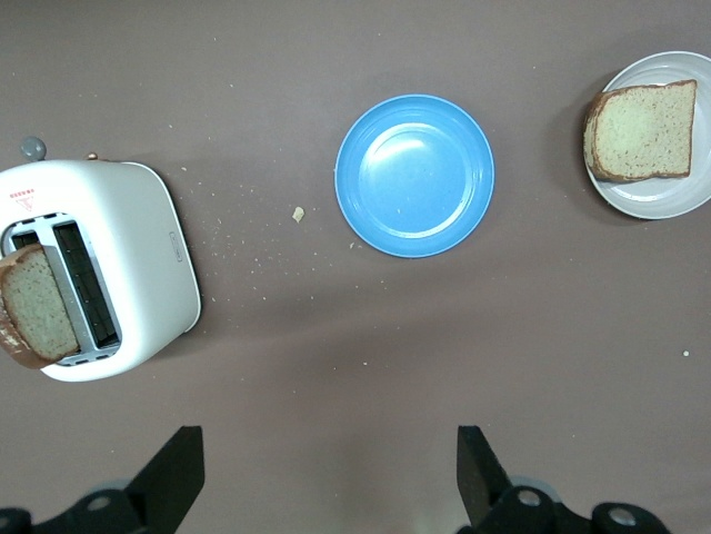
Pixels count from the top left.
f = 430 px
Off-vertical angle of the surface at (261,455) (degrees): 90
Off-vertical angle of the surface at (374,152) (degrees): 82
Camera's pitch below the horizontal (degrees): 80
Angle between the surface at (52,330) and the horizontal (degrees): 87
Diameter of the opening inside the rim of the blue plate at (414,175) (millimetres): 186
